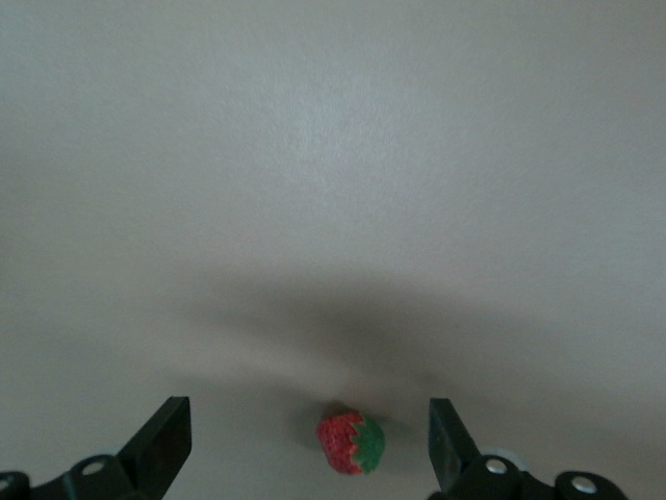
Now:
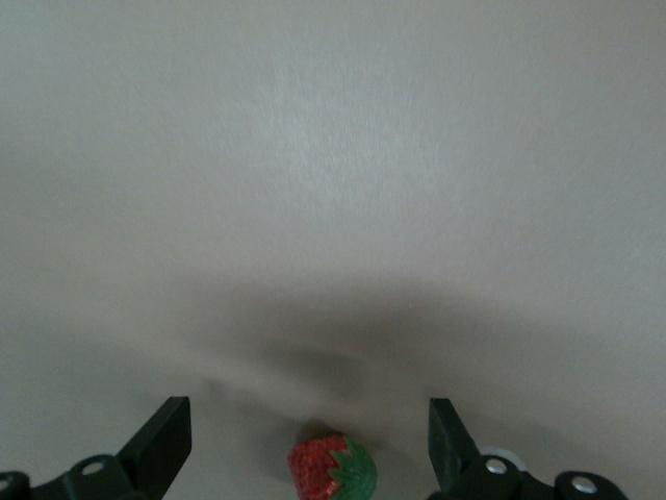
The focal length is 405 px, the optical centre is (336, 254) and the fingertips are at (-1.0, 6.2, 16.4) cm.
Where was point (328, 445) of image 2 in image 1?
[347, 419]
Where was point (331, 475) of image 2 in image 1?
[351, 440]
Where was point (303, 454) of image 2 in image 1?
[329, 426]
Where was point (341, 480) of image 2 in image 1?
[359, 444]
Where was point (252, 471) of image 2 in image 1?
[287, 442]
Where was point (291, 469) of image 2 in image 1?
[320, 438]
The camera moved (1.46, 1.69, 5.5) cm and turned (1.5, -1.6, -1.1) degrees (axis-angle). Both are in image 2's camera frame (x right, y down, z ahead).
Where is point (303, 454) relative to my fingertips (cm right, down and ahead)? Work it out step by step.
In image 1: (329, 426)
Lens distortion: small
Without the rotation = (329, 426) rotated by (-1.5, 1.6, 1.1) degrees = (337, 439)
Disparity in x = 337 - 303 = 34 px
Pixels from centre = 337 - 336 = 1 px
Depth = (focal length × move right - pixels from centre × move ahead) / disparity = (405 × 1.46 - 1 × 5.5) / 34 = (591.3 - 5.5) / 34 = 585.8 / 34 = 17.2 cm
Right of the camera = (x - centre x) × depth / focal length = (303 - 336) × 17.2 / 405 = -1.4 cm
Down from the camera = (y - centre y) × depth / focal length = (454 - 254) × 17.2 / 405 = 8.5 cm
From the fingertips = (right, down, depth) - fingertips = (-1.4, 8.5, 17.2) - (-1.0, 6.2, 16.4) = (-0.4, 2.3, 0.8) cm
Between the fingers? no
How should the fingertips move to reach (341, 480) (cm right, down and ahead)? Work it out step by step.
In image 1: (359, 444)
Lens distortion: small
Without the rotation = (359, 444) rotated by (-1.5, 1.6, 1.1) degrees = (367, 458)
Disparity in x = 367 - 341 = 26 px
Pixels from centre = 367 - 336 = 31 px
Depth = (focal length × move right - pixels from centre × move ahead) / disparity = (405 × 1.46 - 31 × 5.5) / 26 = (591.3 - 170.5) / 26 = 420.8 / 26 = 16.2 cm
Right of the camera = (x - centre x) × depth / focal length = (341 - 336) × 16.2 / 405 = 0.2 cm
Down from the camera = (y - centre y) × depth / focal length = (480 - 254) × 16.2 / 405 = 9.0 cm
From the fingertips = (right, down, depth) - fingertips = (0.2, 9.0, 16.2) - (-1.0, 6.2, 16.4) = (1.2, 2.8, -0.2) cm
Between the fingers? no
